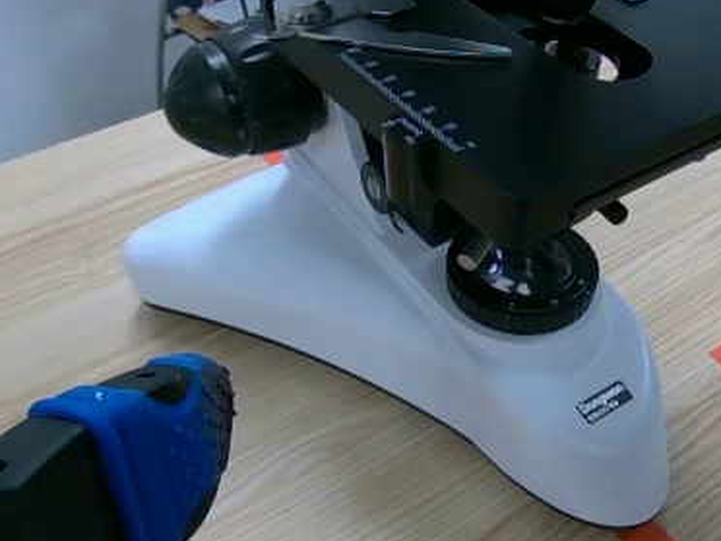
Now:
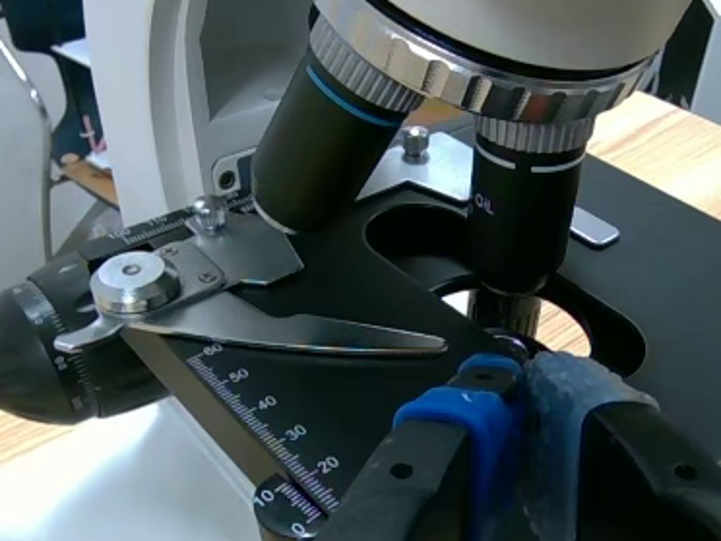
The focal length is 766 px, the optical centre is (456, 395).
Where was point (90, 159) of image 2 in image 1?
[201, 12]
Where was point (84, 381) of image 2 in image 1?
[247, 115]
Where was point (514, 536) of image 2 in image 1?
[543, 147]
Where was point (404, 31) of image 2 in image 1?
out of view
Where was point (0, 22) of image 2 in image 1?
out of view
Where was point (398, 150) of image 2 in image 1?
out of view
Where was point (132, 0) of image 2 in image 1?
out of view
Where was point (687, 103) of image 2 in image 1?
out of view
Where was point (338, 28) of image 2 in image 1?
out of view
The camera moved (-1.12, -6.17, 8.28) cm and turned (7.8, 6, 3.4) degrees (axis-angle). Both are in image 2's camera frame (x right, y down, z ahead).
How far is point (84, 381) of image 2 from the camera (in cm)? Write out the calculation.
In image 1: (247, 115)
Lens distortion: small
Without the rotation = (247, 115) rotated by (-7.8, -6, -3.4) degrees = (155, 236)
Parallax in y = 236 - 381 = -145 px
Pixels from centre = 236 - 395 = -159 px
Depth = (focal length × move down - pixels from centre × move ahead) / parallax = (766 × (-6.17) - (-159) × 8.28) / (-145) = (-4726.22 - (-1316.52)) / (-145) = -3409.7 / (-145) = 23.5 cm
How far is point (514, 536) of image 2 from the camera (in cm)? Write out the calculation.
In image 1: (543, 147)
Lens distortion: small
Without the rotation = (543, 147) rotated by (-7.8, -6, -3.4) degrees = (450, 257)
Parallax in y = 257 - 536 = -279 px
Pixels from centre = 257 - 395 = -138 px
Depth = (focal length × move down - pixels from centre × move ahead) / parallax = (766 × (-6.17) - (-138) × 8.28) / (-279) = (-4726.22 - (-1142.64)) / (-279) = -3583.58 / (-279) = 12.8 cm
